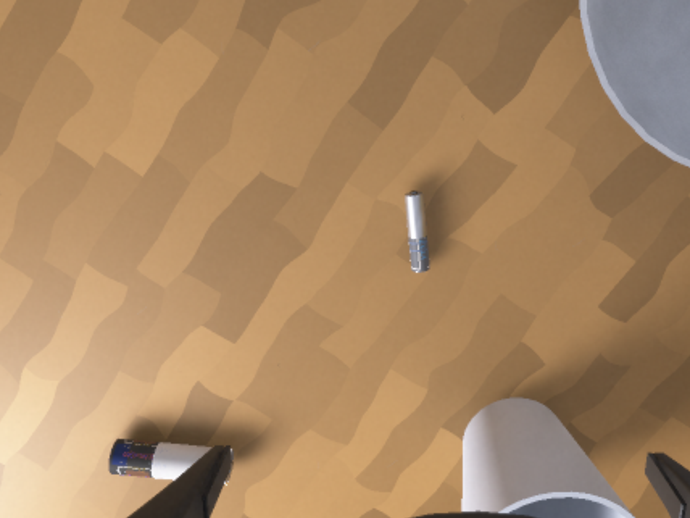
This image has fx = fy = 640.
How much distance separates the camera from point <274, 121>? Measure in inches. 13.6 in
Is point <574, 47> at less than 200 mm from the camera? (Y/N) N
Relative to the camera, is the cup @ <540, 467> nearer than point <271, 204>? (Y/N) Y
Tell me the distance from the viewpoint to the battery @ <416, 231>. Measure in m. 0.350 m
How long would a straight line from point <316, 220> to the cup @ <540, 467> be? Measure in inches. 6.9 in
